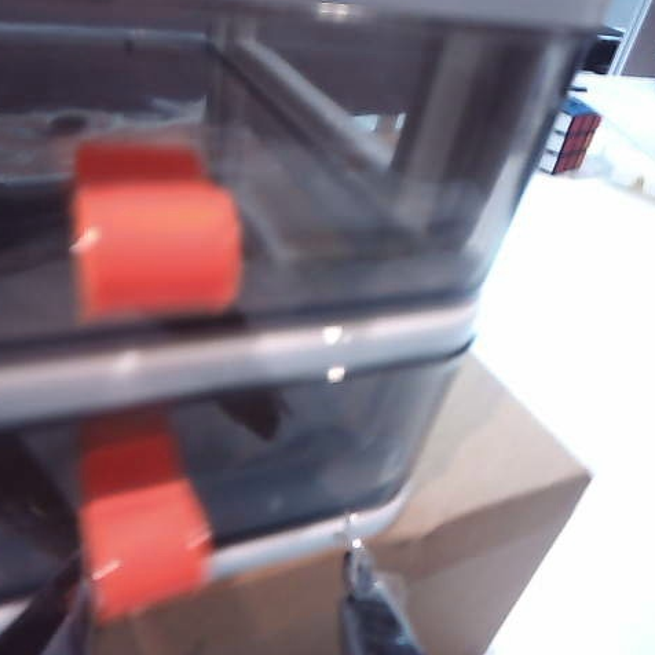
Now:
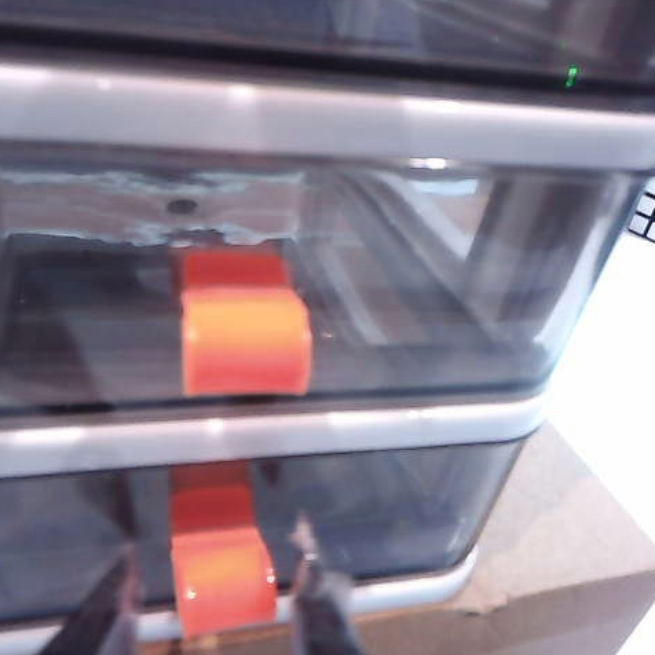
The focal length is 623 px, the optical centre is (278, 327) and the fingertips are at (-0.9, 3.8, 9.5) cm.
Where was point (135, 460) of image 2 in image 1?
[30, 412]
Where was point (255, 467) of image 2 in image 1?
[172, 414]
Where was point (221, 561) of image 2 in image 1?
[145, 526]
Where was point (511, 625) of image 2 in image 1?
[445, 548]
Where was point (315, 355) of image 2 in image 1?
[242, 260]
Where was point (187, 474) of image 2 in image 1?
[96, 430]
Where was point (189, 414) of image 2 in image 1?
[90, 350]
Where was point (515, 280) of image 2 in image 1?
[445, 172]
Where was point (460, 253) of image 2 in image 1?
[382, 158]
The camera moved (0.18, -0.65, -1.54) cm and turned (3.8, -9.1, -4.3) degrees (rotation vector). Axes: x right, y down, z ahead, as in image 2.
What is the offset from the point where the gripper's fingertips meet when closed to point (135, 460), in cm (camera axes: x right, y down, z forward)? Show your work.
In image 1: (30, 412)
Lens distortion: small
Corrected for the turn = (30, 412) rotated by (-3.8, 9.1, 4.3) degrees = (130, 435)
Parallax in y = 435 - 460 = -25 px
Pixels from centre = 435 - 327 = 108 px
Depth = (focal length × move down - pixels from centre × move ahead) / parallax = (623 × (-0.65) - 108 × (-1.54)) / (-25) = (-404.95 - (-166.32)) / (-25) = -238.63 / (-25) = 9.5 cm
Right of the camera = (x - centre x) × depth / focal length = (135 - 278) × 9.5 / 623 = -2.2 cm
Down from the camera = (y - centre y) × depth / focal length = (460 - 327) × 9.5 / 623 = 2.0 cm
Offset = (right, down, depth) - fingertips = (-2.2, 2.0, 9.5) - (-0.9, 3.8, 9.5) = (-1.3, -1.8, 0.0) cm
Between the fingers? maybe
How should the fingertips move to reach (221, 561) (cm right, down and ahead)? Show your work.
In image 1: (145, 526)
Lens distortion: small
Corrected for the turn = (145, 526) rotated by (-3.8, 9.1, 4.3) degrees = (228, 560)
Parallax in x = 228 - 221 = 7 px, too small to triangulate
Estimated depth ≈ 11.1 cm
Right of the camera = (x - centre x) × depth / focal length = (221 - 278) × 11.1 / 623 = -1.0 cm
Down from the camera = (y - centre y) × depth / focal length = (561 - 327) × 11.1 / 623 = 4.2 cm
Offset = (right, down, depth) - fingertips = (-1.0, 4.2, 11.1) - (-0.9, 3.8, 9.5) = (-0.1, 0.4, 1.6) cm
Between the fingers? maybe
